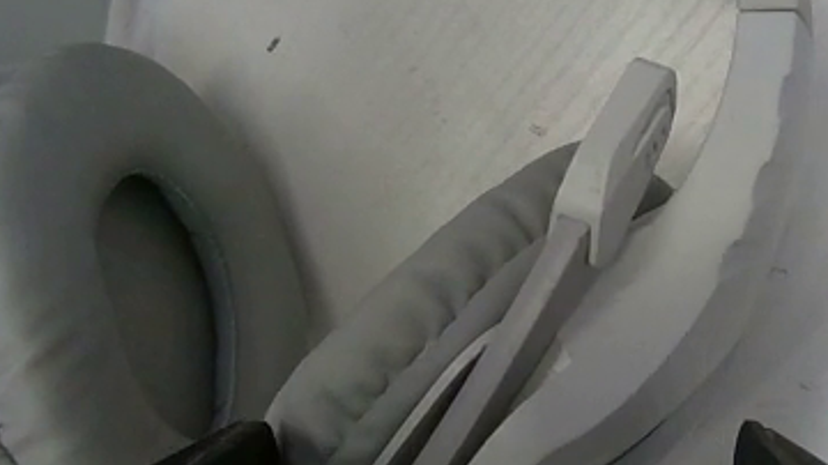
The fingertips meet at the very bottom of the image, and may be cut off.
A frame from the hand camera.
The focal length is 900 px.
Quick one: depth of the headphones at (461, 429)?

13.3 centimeters

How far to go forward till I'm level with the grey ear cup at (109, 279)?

3.4 centimeters

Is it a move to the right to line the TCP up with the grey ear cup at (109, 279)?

No

